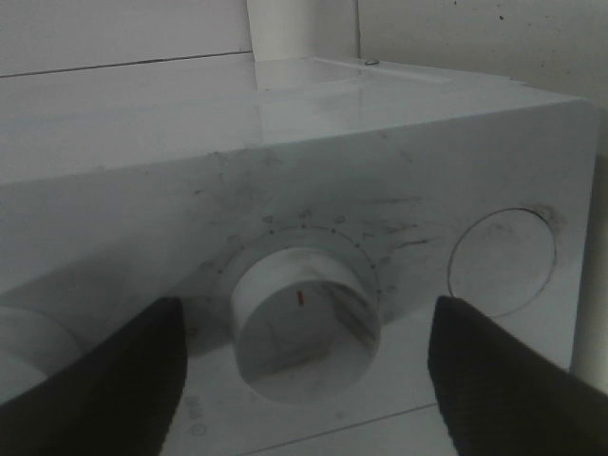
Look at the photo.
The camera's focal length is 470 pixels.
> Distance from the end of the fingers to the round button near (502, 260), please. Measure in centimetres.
6.3 cm
